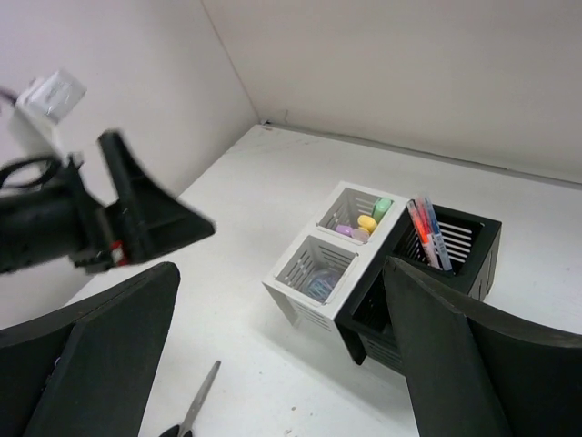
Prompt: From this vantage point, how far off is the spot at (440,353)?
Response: 9.2 centimetres

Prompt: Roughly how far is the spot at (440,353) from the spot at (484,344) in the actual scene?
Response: 2.3 centimetres

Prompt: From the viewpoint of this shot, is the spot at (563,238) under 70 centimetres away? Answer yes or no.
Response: Yes

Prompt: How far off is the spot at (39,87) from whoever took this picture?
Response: 26.5 centimetres

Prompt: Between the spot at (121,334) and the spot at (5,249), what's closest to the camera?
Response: The spot at (121,334)

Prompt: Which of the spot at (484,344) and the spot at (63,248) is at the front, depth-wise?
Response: The spot at (484,344)

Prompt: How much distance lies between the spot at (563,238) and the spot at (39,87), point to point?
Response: 61.9 centimetres

